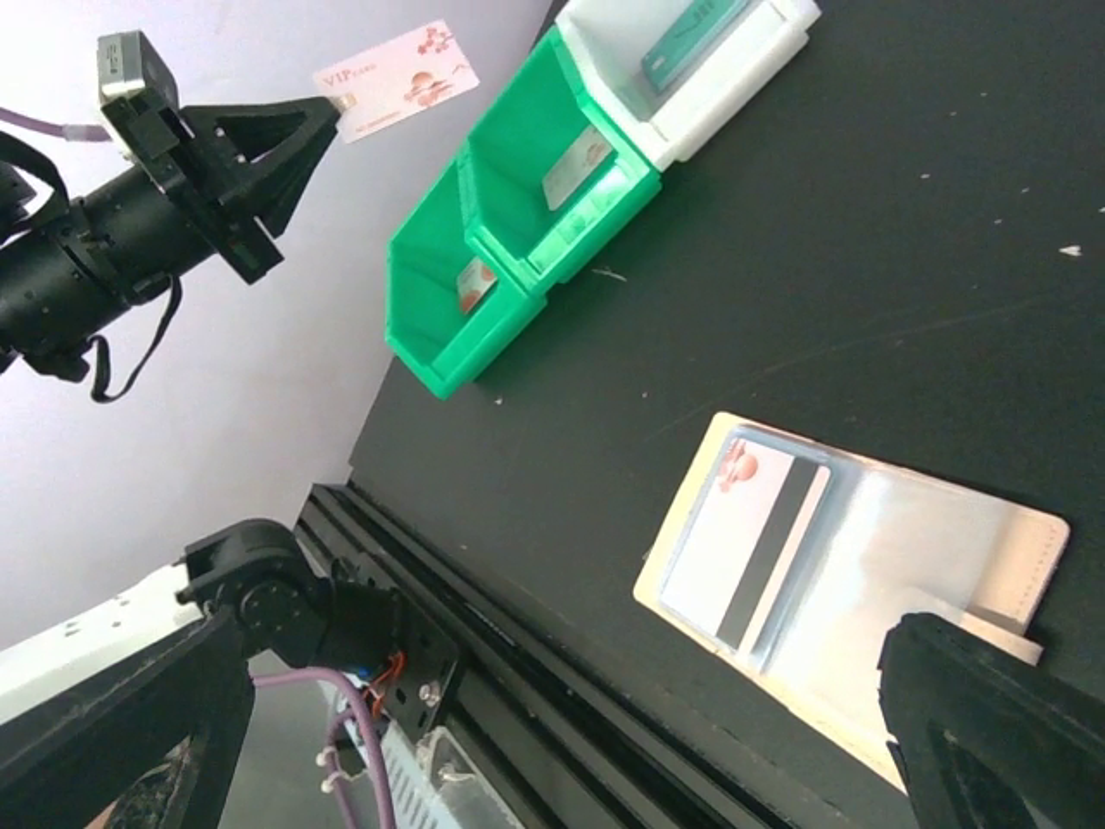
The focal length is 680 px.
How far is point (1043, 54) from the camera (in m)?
0.28
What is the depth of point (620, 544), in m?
0.37
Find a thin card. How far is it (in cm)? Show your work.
Position in the image: (385, 85)
Edge pixels: (338, 106), (459, 52)
Size in pixels = √((459 − 338)² + (106 − 52)²) = 133 px
Physical size ≈ 7.7 cm
Distance = focal length × physical size ÷ size in pixels = 680 × 7.7 ÷ 133 = 39.4 cm
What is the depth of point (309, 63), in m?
0.70
